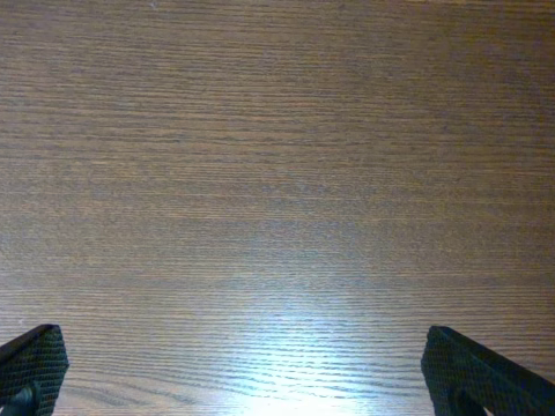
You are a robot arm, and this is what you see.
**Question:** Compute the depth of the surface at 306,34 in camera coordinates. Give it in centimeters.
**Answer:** The surface at 306,34 lies at roughly 23.8 centimeters from the camera.

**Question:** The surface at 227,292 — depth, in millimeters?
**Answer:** Measured from the camera, the surface at 227,292 is 254 millimeters away.

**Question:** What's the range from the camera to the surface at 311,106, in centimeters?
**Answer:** The surface at 311,106 appears at a camera distance of 24.5 centimeters.

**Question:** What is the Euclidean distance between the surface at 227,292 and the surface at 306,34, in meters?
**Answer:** Measured point to point, the surface at 227,292 and the surface at 306,34 are 0.176 meters apart.

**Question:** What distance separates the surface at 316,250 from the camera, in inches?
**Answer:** The distance between the lens and the surface at 316,250 is 10.2 inches.

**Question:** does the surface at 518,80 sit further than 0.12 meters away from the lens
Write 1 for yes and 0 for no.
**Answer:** 1

